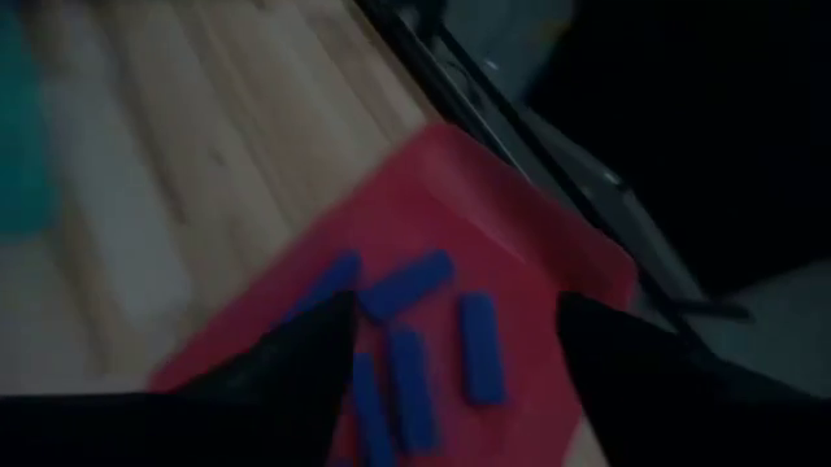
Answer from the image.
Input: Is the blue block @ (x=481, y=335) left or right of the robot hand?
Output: Right!
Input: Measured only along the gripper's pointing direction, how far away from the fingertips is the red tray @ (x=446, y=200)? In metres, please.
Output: 0.249 m along the approach axis.
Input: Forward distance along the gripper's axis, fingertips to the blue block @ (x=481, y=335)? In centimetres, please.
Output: 15.5 cm more.
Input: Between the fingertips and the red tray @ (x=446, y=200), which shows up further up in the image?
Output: The red tray @ (x=446, y=200) is further up in the image.
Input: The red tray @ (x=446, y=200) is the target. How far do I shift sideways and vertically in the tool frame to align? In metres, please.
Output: Shift 0.012 m right and 0.042 m down.
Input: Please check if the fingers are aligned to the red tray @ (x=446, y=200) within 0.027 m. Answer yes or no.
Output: No.
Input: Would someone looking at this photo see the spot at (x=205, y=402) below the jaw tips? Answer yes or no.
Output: Yes.
